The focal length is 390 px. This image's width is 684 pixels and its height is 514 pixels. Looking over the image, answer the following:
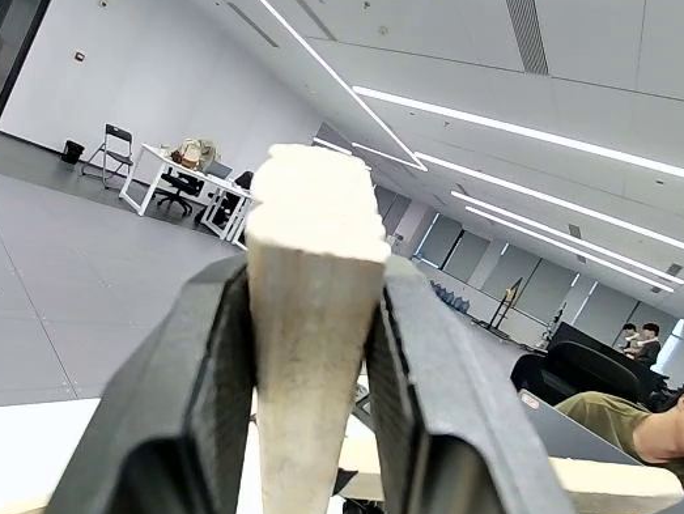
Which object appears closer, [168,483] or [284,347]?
[168,483]

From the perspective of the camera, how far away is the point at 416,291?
7.1cm

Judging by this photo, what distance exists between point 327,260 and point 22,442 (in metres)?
0.535

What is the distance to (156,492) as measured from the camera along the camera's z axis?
5.3 cm

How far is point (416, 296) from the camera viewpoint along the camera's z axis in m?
0.070

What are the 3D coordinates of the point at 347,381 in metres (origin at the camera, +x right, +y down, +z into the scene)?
(0.001, 0.026, 0.083)

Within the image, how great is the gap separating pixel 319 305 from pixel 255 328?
0.015m

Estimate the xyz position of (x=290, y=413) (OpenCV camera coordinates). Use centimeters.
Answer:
(-1.1, 3.5, 8.8)

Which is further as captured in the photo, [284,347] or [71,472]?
[284,347]

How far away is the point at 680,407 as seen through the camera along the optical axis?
1191mm

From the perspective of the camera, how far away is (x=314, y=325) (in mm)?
75

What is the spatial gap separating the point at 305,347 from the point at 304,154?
4.6 cm

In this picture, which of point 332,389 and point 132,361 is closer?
point 132,361

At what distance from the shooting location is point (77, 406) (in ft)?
1.678

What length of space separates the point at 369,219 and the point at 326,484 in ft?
0.235

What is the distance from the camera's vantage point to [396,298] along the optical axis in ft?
0.228

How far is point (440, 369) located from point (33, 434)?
21.93 inches

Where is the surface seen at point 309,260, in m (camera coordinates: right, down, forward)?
(-0.006, 0.001, 0.067)

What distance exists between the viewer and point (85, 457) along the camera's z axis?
1.91 inches

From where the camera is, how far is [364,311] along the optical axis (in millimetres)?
73
